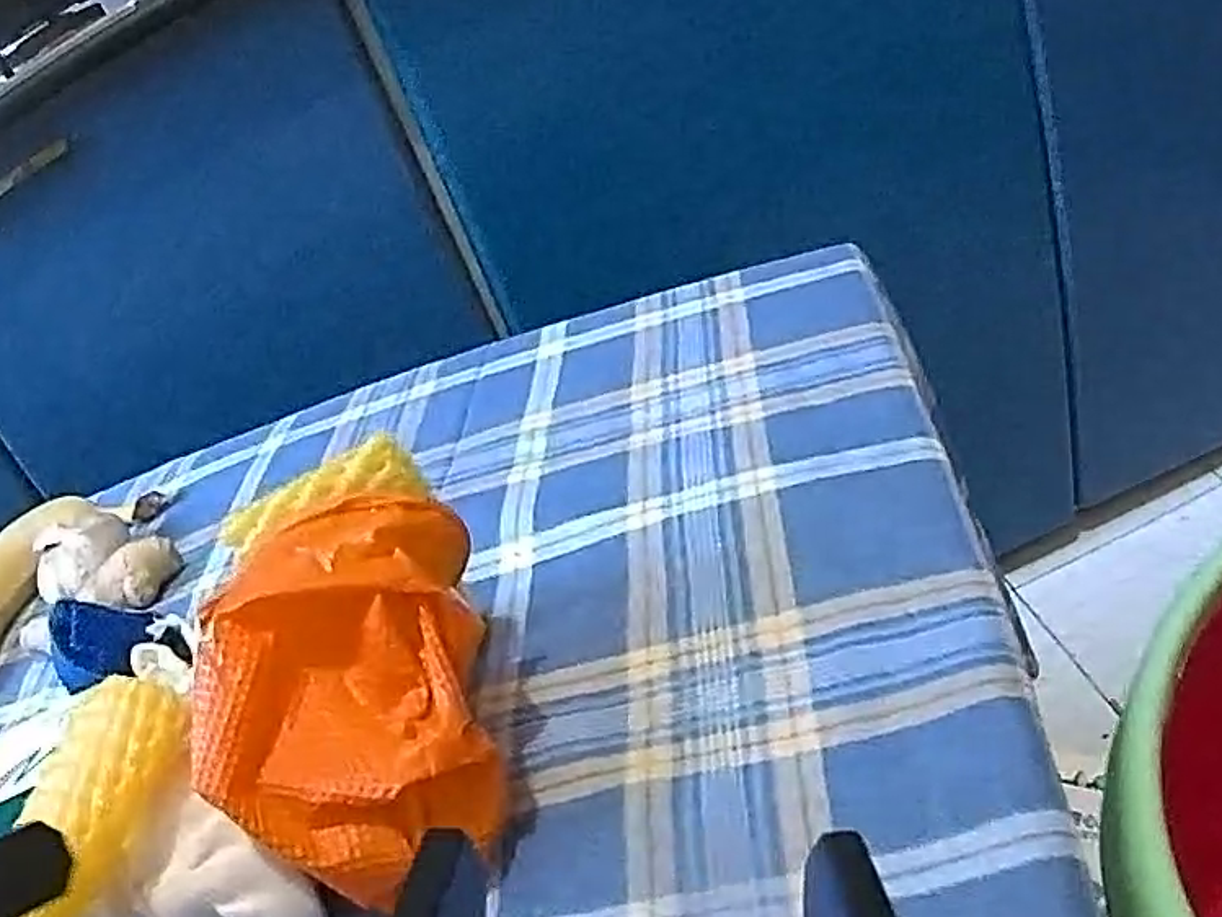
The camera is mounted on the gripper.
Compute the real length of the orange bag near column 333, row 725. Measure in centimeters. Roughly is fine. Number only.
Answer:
10
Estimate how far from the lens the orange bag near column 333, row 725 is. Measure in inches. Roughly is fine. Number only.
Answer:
9
